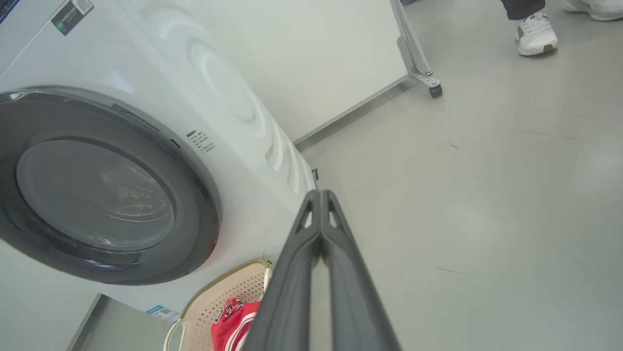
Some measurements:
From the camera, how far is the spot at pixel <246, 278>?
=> about 24.9 in
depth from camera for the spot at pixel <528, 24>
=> about 31.9 in
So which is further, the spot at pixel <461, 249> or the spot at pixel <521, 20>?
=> the spot at pixel <521, 20>
